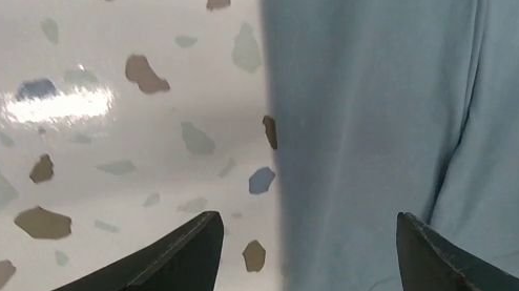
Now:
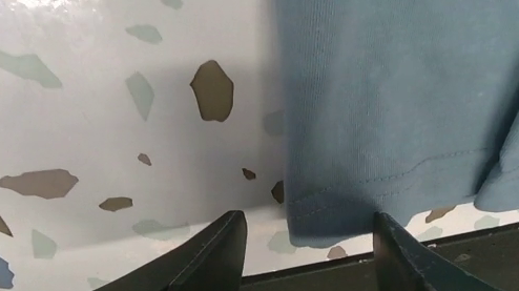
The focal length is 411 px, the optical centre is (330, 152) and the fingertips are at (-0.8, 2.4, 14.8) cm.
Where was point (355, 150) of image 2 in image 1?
[333, 282]
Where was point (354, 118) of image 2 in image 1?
[333, 261]
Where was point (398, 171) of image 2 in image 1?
out of view
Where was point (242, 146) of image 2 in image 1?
[268, 284]
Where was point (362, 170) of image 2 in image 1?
out of view
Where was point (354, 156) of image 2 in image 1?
[332, 285]
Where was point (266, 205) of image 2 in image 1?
out of view
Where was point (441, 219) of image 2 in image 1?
out of view
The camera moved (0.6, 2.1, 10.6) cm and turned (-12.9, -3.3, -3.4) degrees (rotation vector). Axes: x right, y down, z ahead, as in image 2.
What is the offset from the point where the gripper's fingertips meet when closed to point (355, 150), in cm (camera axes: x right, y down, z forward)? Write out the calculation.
In image 1: (333, 282)
Lens distortion: small
With the camera's turn undone = (333, 282) rotated by (12.9, 3.3, 3.4) degrees = (351, 186)
Shift in y = 186 − 150 = 36 px
Pixels from centre = 186 − 152 = 34 px
Depth = (focal length × move down − pixels from centre × move ahead) ÷ shift = (411 × 2.1 − 34 × 10.6) ÷ 36 = (863.1 − 360.4) ÷ 36 = 502.7 ÷ 36 = 14.0 cm
Right of the camera = (x − centre x) × depth ÷ focal length = (355 − 330) × 14.0 ÷ 411 = 0.9 cm
Down from the camera = (y − centre y) × depth ÷ focal length = (150 − 152) × 14.0 ÷ 411 = -0.1 cm
From the fingertips = (right, down, depth) − fingertips = (0.9, -0.1, 14.0) − (-0.8, 2.4, 14.8) = (1.7, -2.5, -0.8) cm
Between the fingers? no
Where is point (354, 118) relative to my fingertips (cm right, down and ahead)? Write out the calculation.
In image 1: (333, 261)
Lens distortion: small
With the camera's turn undone = (333, 261) rotated by (12.9, 3.3, 3.4) degrees = (353, 167)
Shift in y = 167 − 118 = 49 px
Pixels from centre = 167 − 152 = 15 px
Depth = (focal length × move down − pixels from centre × move ahead) ÷ shift = (411 × 2.1 − 15 × 10.6) ÷ 49 = (863.1 − 159) ÷ 49 = 704.1 ÷ 49 = 14.4 cm
Right of the camera = (x − centre x) × depth ÷ focal length = (354 − 330) × 14.4 ÷ 411 = 0.8 cm
Down from the camera = (y − centre y) × depth ÷ focal length = (118 − 152) × 14.4 ÷ 411 = -1.2 cm
From the fingertips = (right, down, depth) − fingertips = (0.8, -1.2, 14.4) − (-0.8, 2.4, 14.8) = (1.6, -3.6, -0.4) cm
Between the fingers? no
